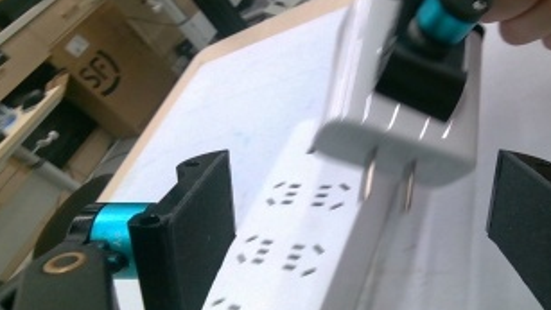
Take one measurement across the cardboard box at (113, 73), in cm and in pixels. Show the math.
Actual span ≈ 53.5 cm
Edges: (77, 105), (145, 47)
Span in the image = sqrt((145 - 77)^2 + (105 - 47)^2) = 89 px
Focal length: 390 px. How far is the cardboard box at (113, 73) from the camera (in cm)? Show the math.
Distance from the camera = focal length * actual span / span in the image = 390 * 53.5 / 89 = 234.4 cm
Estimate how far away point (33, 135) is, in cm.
160.8
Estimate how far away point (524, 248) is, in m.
0.095
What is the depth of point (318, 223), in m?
0.226
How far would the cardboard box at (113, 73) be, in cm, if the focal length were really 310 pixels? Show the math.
Distance from the camera = focal length * actual span / span in the image = 310 * 53.5 / 89 = 186.3 cm
